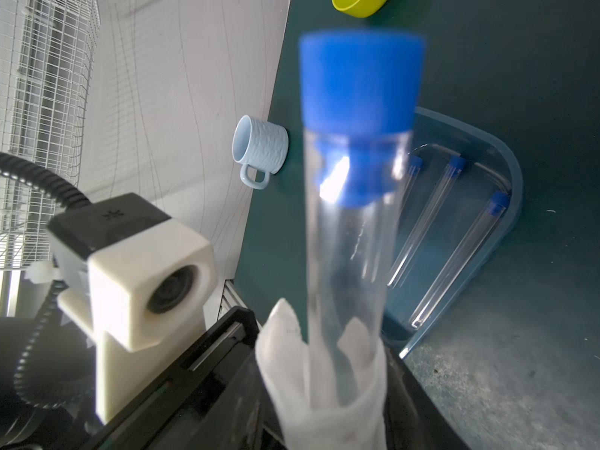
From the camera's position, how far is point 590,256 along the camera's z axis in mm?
179

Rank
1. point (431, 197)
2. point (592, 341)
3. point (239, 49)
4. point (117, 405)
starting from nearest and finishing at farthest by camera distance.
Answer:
point (117, 405) → point (592, 341) → point (431, 197) → point (239, 49)

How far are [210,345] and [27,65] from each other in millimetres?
542

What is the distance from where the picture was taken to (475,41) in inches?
10.26

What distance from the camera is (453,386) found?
243 millimetres

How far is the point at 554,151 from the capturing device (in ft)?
0.658

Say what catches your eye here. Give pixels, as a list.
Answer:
- blue tray (511, 171)
- white cloth (333, 429)

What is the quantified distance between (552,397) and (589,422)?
2.1 cm

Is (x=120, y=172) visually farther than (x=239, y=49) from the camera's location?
No

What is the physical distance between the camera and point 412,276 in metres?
0.287

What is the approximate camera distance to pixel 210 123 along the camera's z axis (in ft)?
1.911

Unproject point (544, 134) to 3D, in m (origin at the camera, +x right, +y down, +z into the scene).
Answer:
(0.216, -0.074, 0.207)

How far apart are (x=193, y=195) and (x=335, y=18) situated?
451 millimetres

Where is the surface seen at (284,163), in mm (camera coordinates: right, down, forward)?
(-32, -125, 544)

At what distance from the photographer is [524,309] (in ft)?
0.677

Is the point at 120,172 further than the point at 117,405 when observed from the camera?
Yes

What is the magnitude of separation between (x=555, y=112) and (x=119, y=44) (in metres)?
0.655

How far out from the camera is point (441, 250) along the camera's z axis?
10.37 inches
